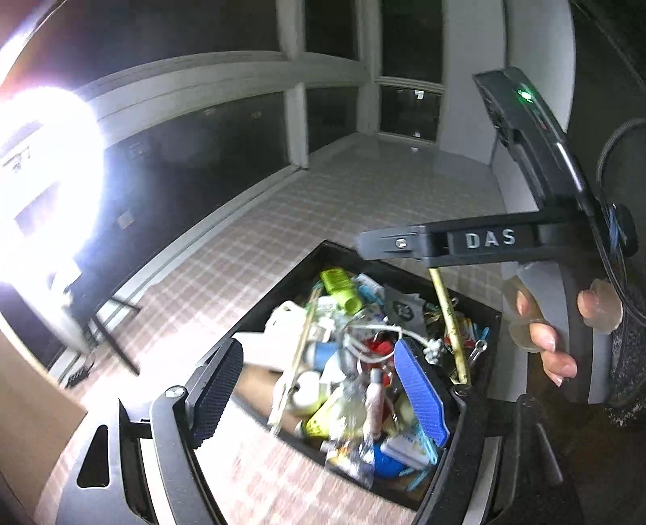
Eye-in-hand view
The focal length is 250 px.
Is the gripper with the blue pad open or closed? The gripper is open.
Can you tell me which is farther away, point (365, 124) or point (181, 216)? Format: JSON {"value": "point (365, 124)"}
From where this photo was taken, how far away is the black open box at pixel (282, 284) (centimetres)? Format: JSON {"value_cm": 40.1}
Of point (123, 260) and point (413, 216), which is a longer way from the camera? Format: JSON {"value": "point (413, 216)"}
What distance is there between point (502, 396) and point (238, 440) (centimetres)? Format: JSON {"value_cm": 37.9}
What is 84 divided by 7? 12
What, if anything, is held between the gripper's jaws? Nothing appears to be gripped between the jaws, which are spread apart above the cluttered bin.
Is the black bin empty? No, it is full of assorted items.
